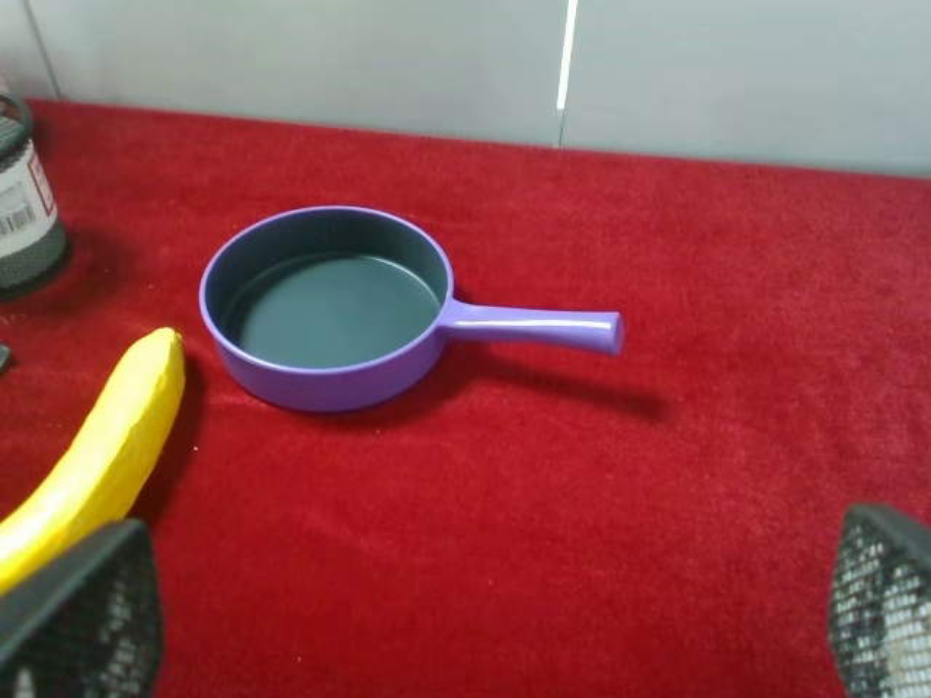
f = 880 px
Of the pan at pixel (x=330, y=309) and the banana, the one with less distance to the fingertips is the banana.
